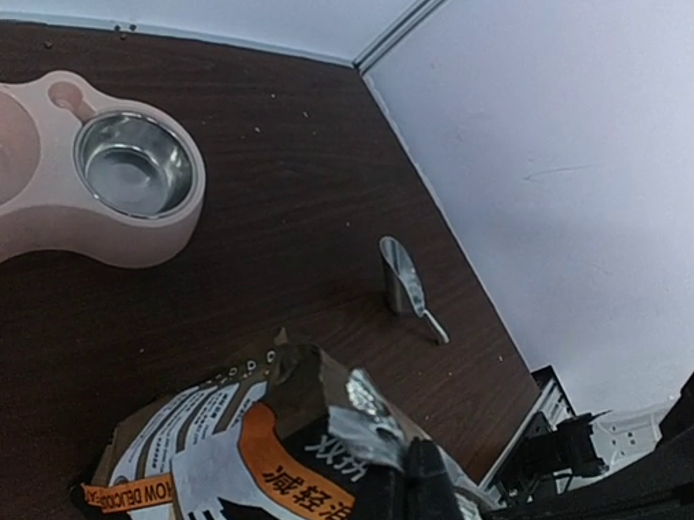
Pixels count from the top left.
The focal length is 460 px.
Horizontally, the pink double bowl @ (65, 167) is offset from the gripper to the left.
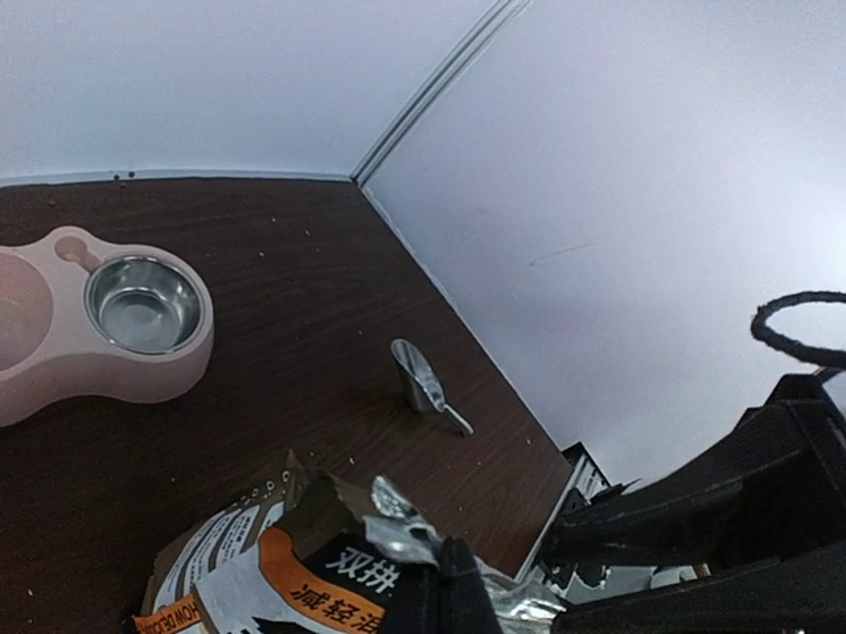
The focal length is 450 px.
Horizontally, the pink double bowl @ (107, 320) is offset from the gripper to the left.
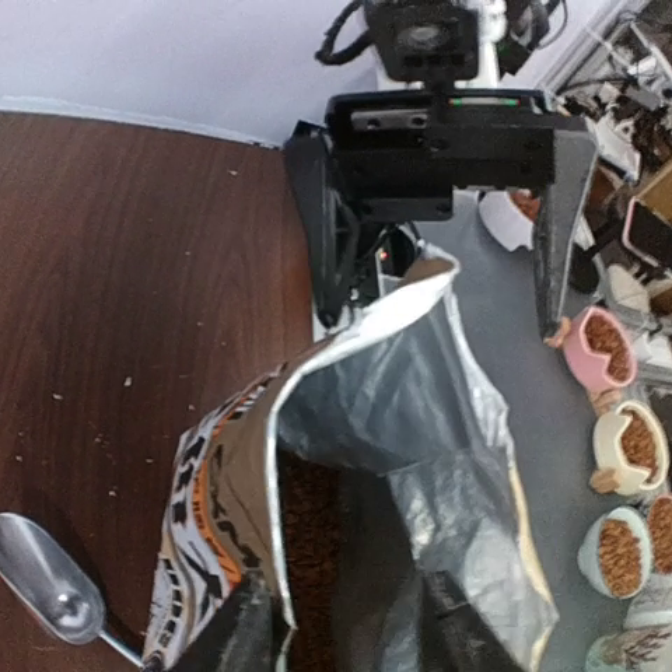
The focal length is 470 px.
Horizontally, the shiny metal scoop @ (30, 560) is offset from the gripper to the left.
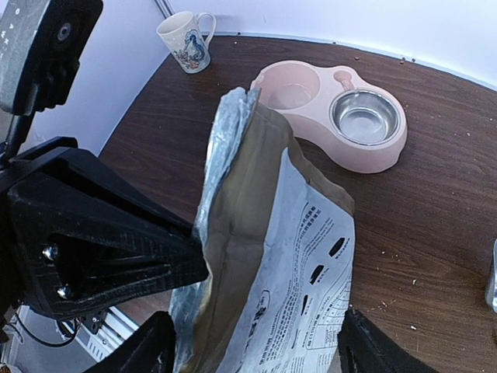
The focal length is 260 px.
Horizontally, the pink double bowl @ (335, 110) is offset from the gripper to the right.
